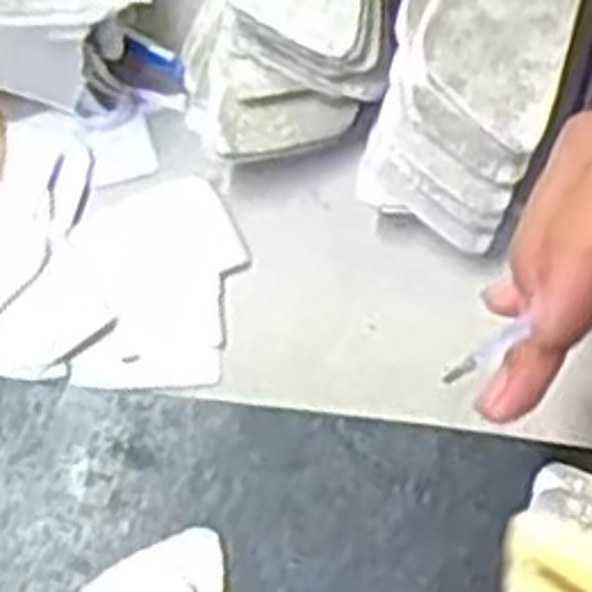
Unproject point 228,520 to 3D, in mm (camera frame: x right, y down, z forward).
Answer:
(-18, 59, 379)

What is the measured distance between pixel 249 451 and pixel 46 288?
0.08 m

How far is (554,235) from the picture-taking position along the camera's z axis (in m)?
0.29

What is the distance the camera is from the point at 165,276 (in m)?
0.42

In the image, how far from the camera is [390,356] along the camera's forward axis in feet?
1.33

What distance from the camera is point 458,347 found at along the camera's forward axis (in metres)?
0.40

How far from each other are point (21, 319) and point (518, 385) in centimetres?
15.9

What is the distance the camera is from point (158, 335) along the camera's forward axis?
0.42 meters

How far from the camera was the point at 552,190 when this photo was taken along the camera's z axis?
0.998ft

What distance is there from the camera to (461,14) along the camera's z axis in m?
0.39

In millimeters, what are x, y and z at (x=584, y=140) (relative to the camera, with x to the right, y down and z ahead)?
(61, -33, 302)

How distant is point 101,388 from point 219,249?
0.05 metres

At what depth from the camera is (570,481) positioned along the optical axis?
367mm

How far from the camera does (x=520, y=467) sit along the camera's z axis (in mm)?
372

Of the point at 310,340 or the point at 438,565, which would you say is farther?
the point at 310,340

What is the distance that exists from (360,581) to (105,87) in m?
0.17

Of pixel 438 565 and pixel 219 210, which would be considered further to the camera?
pixel 219 210

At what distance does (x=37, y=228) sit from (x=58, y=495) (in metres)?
0.08

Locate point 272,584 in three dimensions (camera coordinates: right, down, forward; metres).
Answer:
(-0.006, 0.075, 0.372)

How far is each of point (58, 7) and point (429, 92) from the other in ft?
0.33
